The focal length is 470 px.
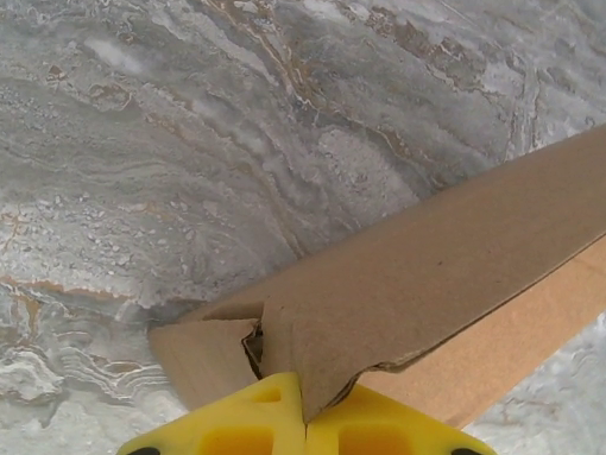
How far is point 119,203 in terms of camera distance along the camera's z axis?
253mm

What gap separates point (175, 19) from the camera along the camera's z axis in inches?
11.33

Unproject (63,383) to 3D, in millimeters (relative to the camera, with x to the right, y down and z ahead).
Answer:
(-118, 77, 226)

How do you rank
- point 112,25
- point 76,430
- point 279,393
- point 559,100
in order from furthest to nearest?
point 559,100 > point 112,25 > point 76,430 > point 279,393

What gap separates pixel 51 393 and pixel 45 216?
0.088 m

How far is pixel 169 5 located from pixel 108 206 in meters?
0.134

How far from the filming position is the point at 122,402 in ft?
0.775

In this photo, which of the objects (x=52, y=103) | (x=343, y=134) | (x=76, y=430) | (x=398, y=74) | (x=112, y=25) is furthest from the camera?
(x=398, y=74)

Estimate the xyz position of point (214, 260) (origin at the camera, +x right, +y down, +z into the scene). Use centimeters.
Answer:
(-5.1, 1.9, 27.1)

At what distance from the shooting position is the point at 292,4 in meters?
0.329

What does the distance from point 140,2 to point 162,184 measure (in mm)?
115

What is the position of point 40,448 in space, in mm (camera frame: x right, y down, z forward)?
(-124, 105, 217)

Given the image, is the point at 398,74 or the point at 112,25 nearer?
the point at 112,25

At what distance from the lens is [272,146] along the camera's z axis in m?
0.301

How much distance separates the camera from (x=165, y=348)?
0.228 meters

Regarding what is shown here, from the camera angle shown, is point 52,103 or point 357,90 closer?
point 52,103

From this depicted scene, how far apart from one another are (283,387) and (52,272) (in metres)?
0.195

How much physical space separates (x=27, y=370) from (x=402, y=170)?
26.3 centimetres

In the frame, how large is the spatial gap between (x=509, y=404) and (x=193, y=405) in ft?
0.795

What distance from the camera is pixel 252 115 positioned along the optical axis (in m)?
0.299

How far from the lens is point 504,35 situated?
16.76 inches

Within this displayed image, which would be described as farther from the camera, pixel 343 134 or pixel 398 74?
pixel 398 74

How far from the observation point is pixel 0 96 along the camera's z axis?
0.238 metres
